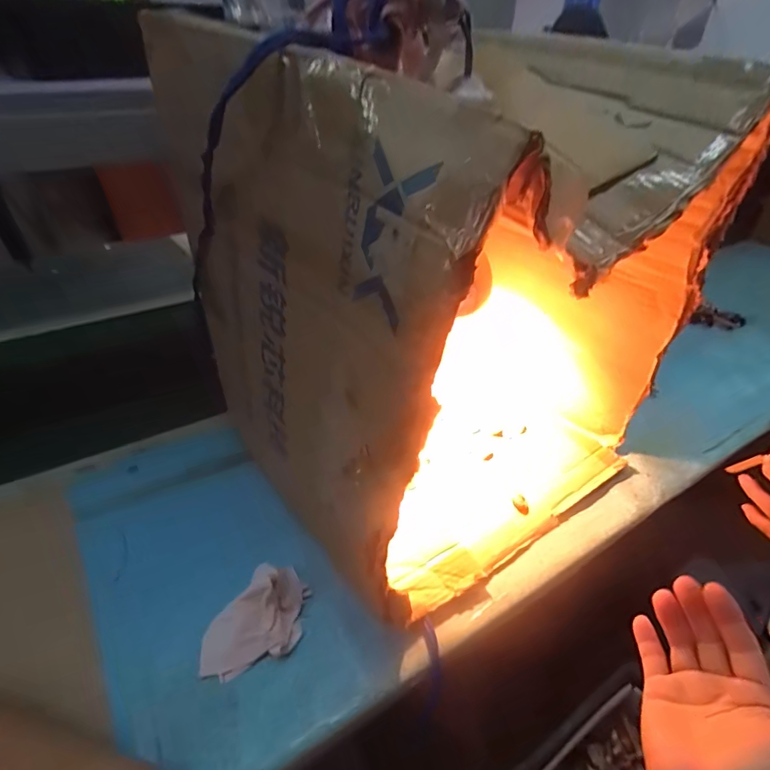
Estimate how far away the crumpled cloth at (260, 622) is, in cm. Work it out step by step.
Opposite edges: (294, 569), (201, 678)
Real size ≈ 12.4 cm
Apparent size = √((294 - 201)² + (678 - 569)²) = 143 px
Focal length ≈ 460 px
Distance from the camera = focal length × real size / apparent size = 460 × 12.4 / 143 = 39.9 cm
